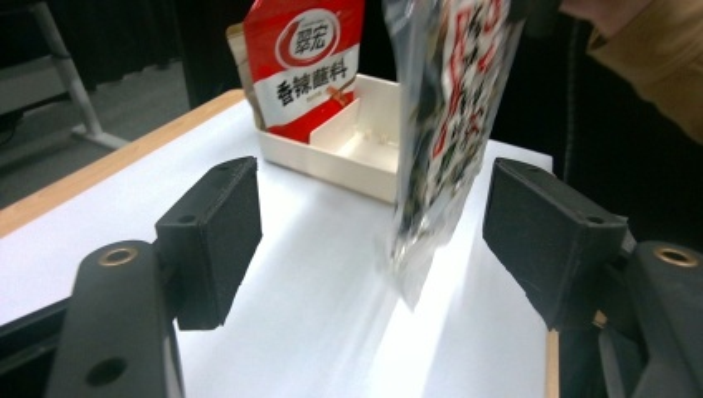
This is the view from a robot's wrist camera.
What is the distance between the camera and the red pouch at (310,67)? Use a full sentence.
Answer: Seen from the camera, the red pouch at (310,67) lies at a depth of 0.430 m.
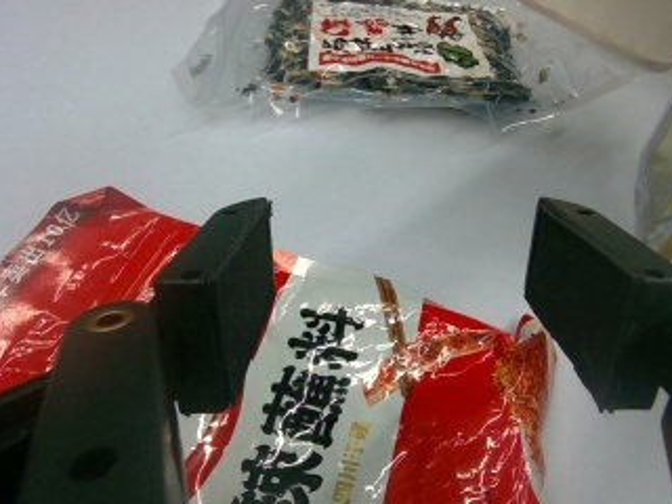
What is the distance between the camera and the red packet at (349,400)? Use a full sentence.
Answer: Seen from the camera, the red packet at (349,400) lies at a depth of 0.159 m.
